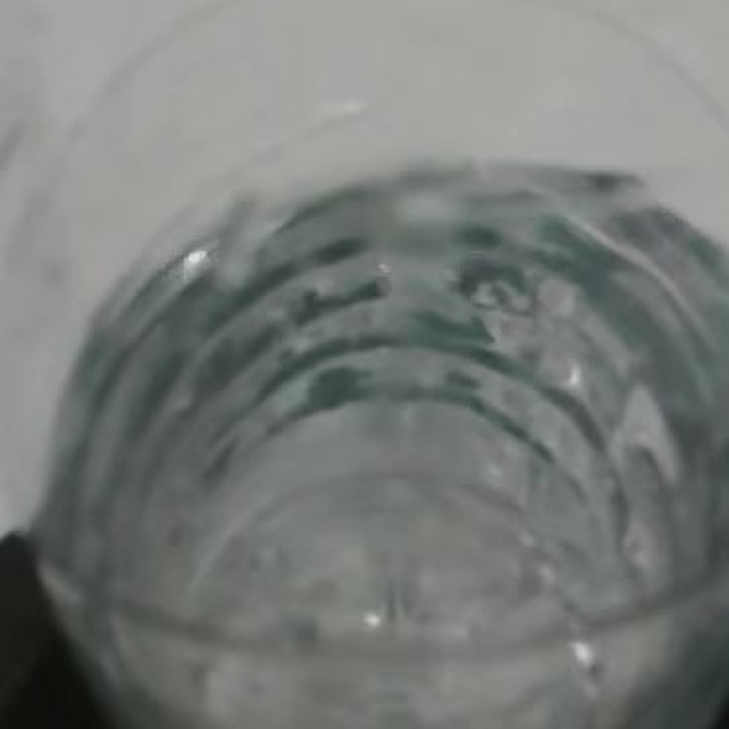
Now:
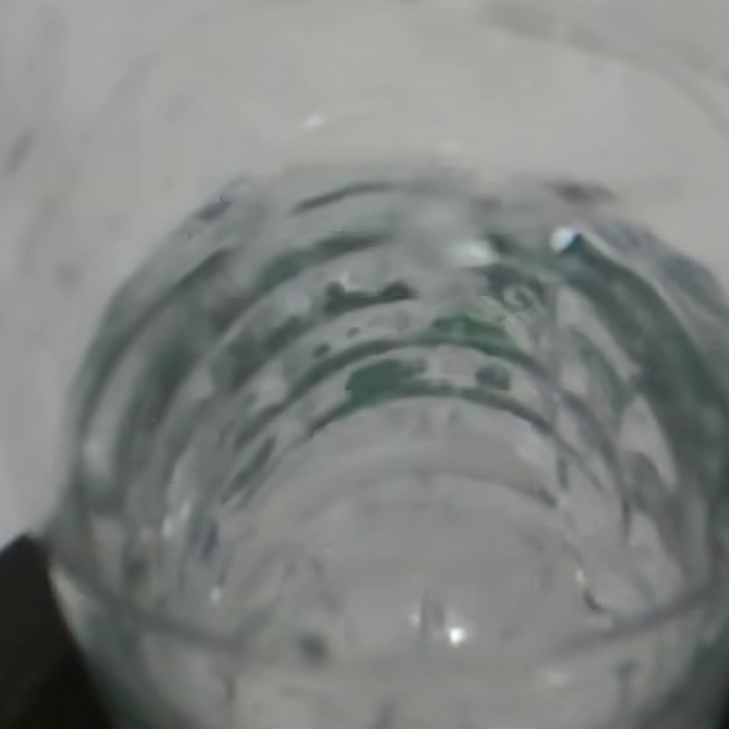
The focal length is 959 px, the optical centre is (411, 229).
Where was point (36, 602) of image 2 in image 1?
on the gripper
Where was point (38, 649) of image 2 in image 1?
on the gripper
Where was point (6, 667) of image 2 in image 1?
on the gripper
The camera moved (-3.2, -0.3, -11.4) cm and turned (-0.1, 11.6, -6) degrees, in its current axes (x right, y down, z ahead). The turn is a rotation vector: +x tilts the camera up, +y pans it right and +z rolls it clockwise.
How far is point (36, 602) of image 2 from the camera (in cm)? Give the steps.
In image 1: it moves with the camera, so can't triangulate
Estimated depth ≈ 7.5 cm
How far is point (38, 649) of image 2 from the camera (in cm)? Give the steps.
In image 1: it moves with the camera, so can't triangulate
Estimated depth ≈ 6.8 cm
